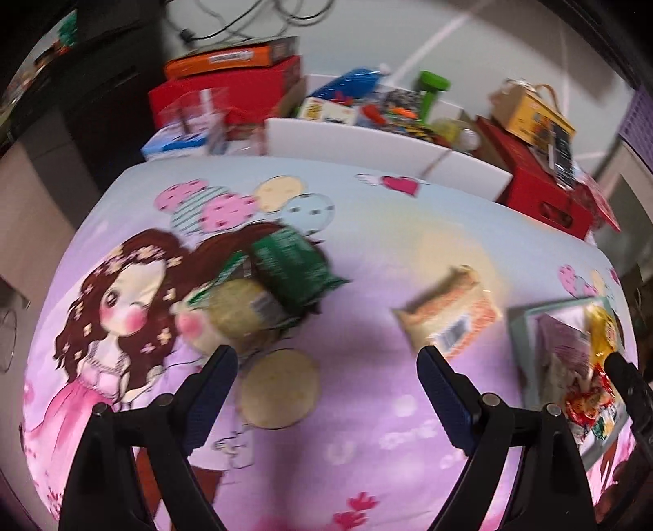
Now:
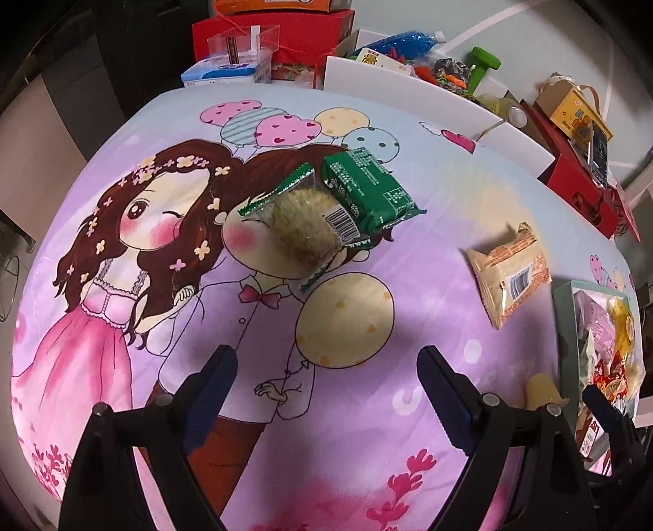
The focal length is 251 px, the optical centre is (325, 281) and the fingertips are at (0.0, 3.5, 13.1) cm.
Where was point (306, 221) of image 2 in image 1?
[236, 311]
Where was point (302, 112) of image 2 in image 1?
[243, 188]
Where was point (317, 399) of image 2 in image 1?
[261, 453]
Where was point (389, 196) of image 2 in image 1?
[311, 274]
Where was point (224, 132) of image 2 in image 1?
[175, 219]
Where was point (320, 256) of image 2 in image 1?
[250, 340]
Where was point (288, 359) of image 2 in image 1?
[236, 422]
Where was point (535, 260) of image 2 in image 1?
[474, 306]
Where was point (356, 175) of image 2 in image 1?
[279, 258]
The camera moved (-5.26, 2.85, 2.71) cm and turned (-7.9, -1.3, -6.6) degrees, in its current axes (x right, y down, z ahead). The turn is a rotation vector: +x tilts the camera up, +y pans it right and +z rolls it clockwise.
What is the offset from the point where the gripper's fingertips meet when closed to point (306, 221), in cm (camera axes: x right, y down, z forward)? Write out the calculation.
Same point in image 1: (236, 311)
Lens distortion: too large to triangulate
Depth by eye ≈ 16.0 cm
Right of the camera = (x - centre x) × depth / focal length = (306 - 325) × 16.0 / 251 = -1.2 cm
Down from the camera = (y - centre y) × depth / focal length = (221 - 281) × 16.0 / 251 = -3.8 cm
Offset = (right, down, depth) - fingertips = (-1.2, -3.8, 16.0) - (0.0, 3.5, 13.1) = (-1.2, -7.3, 2.9) cm
Between the fingers? no
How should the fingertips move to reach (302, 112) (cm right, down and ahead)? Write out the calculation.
Same point in image 1: (243, 188)
Lens distortion: too large to triangulate
Depth by eye ≈ 23.5 cm
Right of the camera ≈ -2.6 cm
Down from the camera ≈ -18.9 cm
Offset = (right, down, depth) - fingertips = (-2.6, -18.9, 23.5) - (0.0, 3.5, 13.1) = (-2.6, -22.4, 10.4) cm
Between the fingers? no
